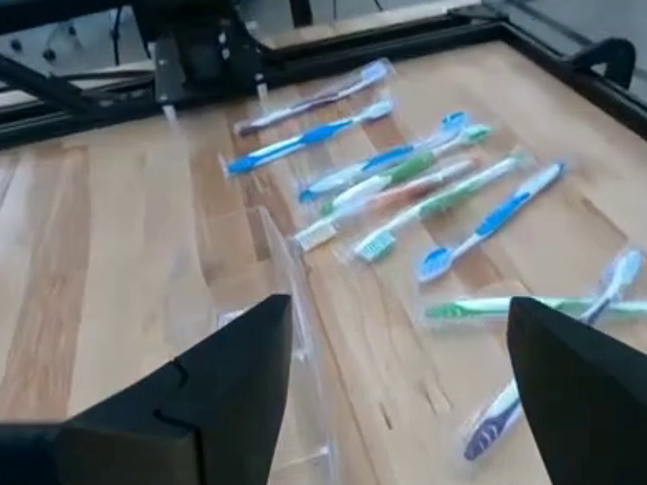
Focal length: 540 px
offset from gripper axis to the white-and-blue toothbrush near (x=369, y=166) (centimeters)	right by 1 / down by 6
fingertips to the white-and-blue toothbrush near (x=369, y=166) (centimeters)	38
